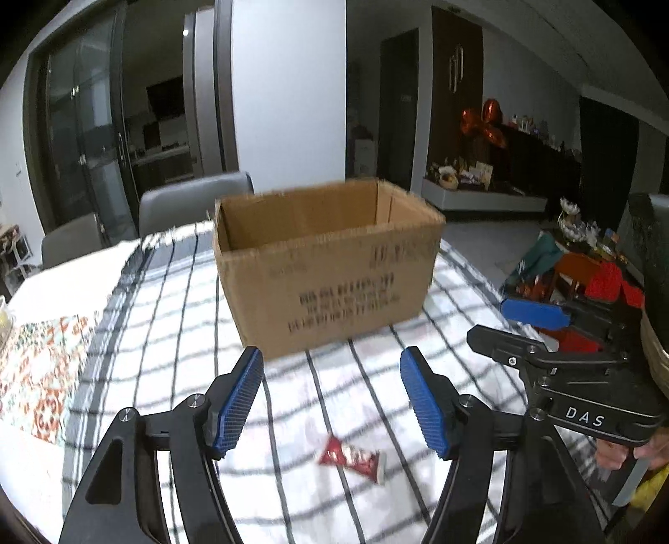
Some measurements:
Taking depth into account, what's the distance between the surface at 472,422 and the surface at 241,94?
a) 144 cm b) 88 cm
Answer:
a
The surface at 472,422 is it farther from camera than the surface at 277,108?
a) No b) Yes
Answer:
a
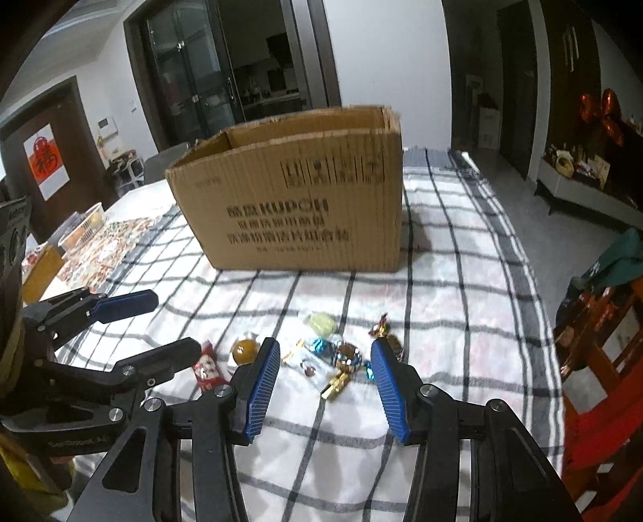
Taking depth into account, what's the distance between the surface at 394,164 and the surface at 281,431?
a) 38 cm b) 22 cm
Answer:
b
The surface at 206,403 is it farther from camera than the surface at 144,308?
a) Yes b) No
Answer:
b
